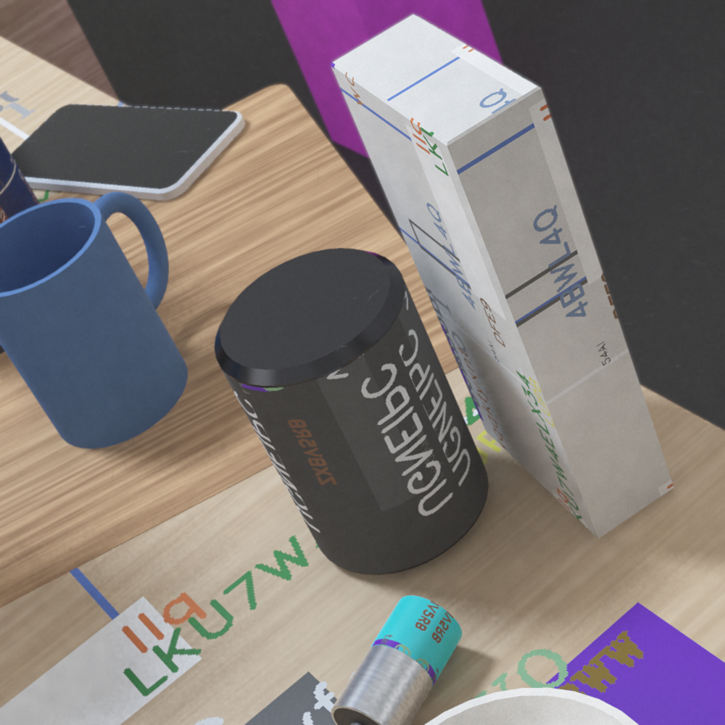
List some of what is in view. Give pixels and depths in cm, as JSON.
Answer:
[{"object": "can", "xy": [354, 409], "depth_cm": 55.9}, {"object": "mug", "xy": [88, 319], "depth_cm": 70.1}]

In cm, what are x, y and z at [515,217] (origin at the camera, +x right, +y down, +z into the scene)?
(4.9, -4.6, 50.6)

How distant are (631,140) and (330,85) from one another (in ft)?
1.659

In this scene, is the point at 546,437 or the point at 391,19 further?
the point at 391,19

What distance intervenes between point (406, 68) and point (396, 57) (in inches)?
0.40

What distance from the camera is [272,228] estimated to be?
0.834 m

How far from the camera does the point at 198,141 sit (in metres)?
0.917

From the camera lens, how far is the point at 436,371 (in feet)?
1.924

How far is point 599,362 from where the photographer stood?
55.1 cm

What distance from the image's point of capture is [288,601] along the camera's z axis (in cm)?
62.4

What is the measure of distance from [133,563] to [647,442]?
23.0 centimetres

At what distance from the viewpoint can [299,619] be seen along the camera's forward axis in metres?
0.615

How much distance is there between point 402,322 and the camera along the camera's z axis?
1.843 feet

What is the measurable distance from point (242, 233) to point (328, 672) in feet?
1.035

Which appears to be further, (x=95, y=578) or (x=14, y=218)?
(x=14, y=218)

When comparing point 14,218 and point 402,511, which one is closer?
point 402,511

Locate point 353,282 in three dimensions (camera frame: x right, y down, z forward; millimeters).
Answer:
(-3, -29, 575)

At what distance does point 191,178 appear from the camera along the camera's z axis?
0.895 m
